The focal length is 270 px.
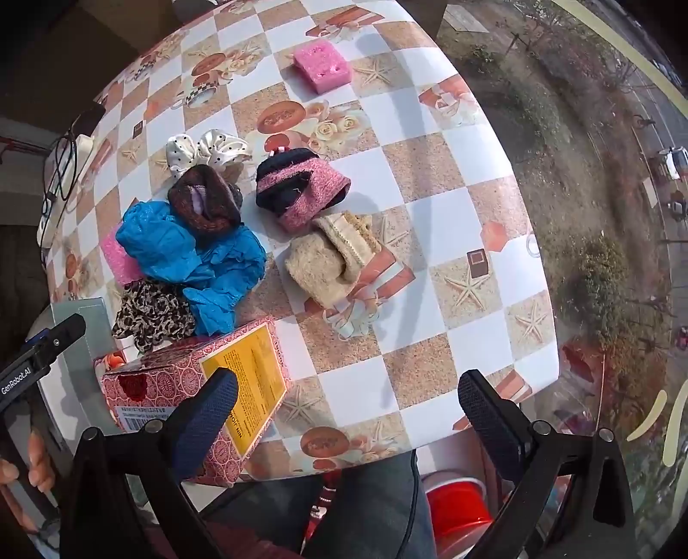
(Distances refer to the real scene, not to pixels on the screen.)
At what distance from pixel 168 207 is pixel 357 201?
16.8cm

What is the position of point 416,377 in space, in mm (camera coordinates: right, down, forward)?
(69, 82, 245)

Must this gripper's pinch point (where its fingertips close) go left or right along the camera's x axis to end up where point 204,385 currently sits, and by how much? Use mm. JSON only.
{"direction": "left", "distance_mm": 57}

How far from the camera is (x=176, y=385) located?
10.1cm

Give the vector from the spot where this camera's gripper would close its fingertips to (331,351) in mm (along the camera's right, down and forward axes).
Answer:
(-15, 19, 119)

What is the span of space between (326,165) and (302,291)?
4.51 inches

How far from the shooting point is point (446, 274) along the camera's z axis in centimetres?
23.4

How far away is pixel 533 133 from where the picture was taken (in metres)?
0.797

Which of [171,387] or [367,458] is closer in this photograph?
[171,387]

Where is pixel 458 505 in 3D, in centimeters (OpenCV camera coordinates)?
(37.5, 71.2, 61.5)

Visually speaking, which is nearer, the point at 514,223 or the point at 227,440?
the point at 227,440

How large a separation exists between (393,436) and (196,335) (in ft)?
0.711

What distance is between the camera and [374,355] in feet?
0.806

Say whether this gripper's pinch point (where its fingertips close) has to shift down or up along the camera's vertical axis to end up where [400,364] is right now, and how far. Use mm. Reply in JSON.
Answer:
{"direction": "down", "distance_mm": 32}

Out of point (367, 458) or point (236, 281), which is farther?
point (367, 458)

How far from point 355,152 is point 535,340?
270mm

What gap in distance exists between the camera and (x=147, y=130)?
0.762 feet

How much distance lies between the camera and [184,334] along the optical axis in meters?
0.201

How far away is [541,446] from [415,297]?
0.629 ft

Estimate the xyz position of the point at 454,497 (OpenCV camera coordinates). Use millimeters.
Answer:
(377, 711, 665)

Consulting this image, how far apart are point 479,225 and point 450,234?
0.033 m

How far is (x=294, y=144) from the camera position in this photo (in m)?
0.229

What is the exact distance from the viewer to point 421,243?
9.18 inches

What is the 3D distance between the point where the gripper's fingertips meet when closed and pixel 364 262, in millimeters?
89

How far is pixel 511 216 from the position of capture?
0.222 meters

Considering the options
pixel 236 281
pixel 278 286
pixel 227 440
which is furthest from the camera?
pixel 278 286

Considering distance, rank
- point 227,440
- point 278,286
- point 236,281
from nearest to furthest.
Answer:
point 227,440, point 236,281, point 278,286
